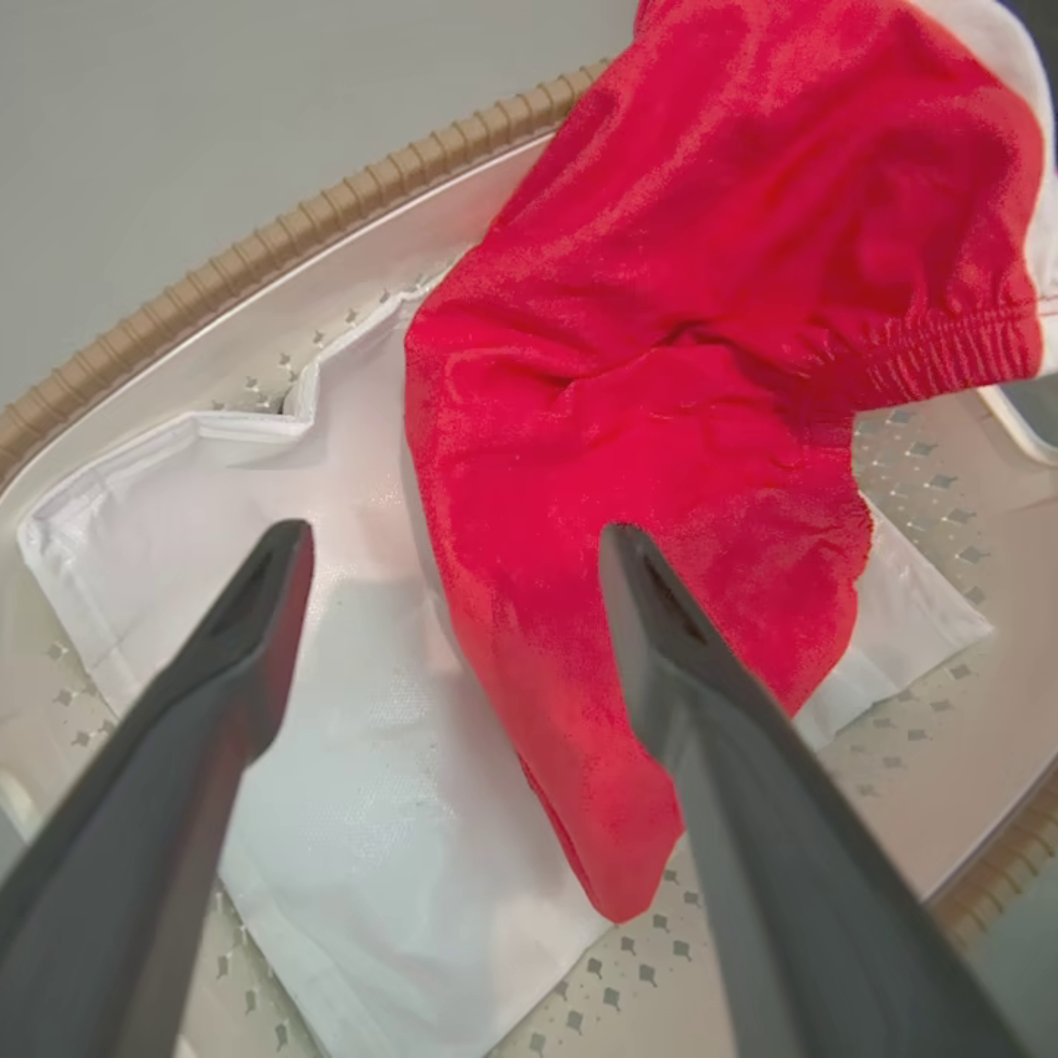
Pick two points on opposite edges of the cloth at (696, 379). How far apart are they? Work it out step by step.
Physical span ≈ 15.2 cm
Edge pixels: (492, 222), (866, 509)
Span in pixels = √((866 − 492)² + (509 − 222)²) = 471 px
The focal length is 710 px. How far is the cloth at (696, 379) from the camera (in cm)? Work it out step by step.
Distance = focal length × physical span / span in pixels = 710 × 15.2 / 471 = 22.9 cm
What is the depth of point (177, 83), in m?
0.350
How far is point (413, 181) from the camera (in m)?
0.213
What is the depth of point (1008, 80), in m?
0.157
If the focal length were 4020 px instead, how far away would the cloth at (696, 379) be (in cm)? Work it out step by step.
Distance = focal length × physical span / span in pixels = 4020 × 15.2 / 471 = 129.7 cm
